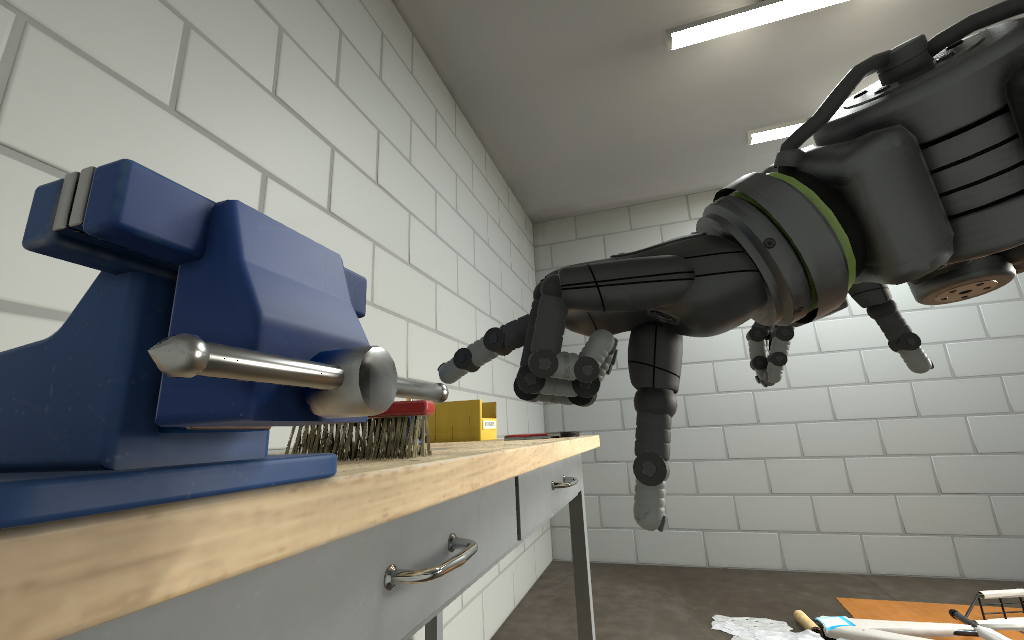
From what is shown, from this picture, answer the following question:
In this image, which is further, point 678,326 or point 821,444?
point 821,444

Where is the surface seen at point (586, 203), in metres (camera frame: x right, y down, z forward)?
(0.608, -0.950, 3.559)

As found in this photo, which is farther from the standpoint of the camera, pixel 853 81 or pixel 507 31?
pixel 507 31

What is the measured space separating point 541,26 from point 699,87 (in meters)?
0.979

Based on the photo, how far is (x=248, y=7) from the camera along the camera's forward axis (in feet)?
3.598

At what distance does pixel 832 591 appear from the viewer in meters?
2.395

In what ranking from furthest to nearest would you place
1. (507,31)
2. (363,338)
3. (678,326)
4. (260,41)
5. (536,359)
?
(507,31)
(260,41)
(363,338)
(678,326)
(536,359)

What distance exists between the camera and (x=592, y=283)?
0.169m

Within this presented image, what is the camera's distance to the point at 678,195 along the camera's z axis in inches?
137.77

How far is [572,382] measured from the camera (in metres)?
0.183

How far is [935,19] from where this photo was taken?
6.684 ft

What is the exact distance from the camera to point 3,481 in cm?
13.5

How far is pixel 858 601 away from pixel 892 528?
68.5 centimetres

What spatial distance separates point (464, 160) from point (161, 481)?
2.456 metres

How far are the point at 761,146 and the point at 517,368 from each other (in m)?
2.208

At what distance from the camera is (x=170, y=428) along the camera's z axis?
18.8 cm

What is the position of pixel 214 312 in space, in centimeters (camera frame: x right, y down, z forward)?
(-11.7, -0.3, 17.2)

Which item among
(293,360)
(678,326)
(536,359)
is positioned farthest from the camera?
(678,326)

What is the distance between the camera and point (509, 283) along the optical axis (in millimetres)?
2980

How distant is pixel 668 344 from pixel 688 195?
145.05 inches

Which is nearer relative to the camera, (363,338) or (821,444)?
(363,338)

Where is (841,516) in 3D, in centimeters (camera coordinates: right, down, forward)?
(205.7, 122.7, 272.5)

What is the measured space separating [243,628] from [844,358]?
3.557 metres
